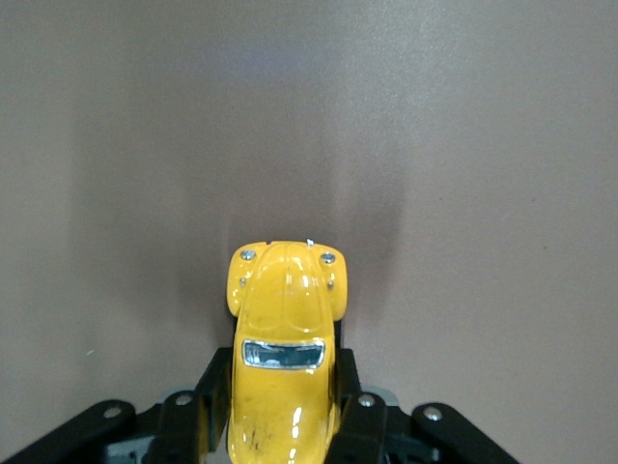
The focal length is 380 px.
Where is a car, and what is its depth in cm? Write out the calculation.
Position in the image: (285, 359)
Edge pixels: (234, 351), (335, 351)
Size in pixels = 335 - 234 = 101 px
Physical size ≈ 3.6 cm
Depth = focal length × physical size / size in pixels = 380 × 3.6 / 101 = 13.5 cm
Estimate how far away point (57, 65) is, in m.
0.149
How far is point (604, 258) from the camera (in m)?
0.163
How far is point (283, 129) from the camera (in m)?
0.154
